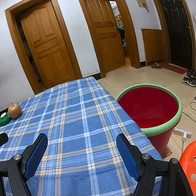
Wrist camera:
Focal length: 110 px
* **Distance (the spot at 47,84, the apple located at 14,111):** 205.6cm
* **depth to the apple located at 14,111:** 36.2cm
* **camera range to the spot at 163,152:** 35.7cm
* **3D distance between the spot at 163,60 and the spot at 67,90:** 284.4cm
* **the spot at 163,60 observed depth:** 235.0cm
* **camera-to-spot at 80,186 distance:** 13.6cm
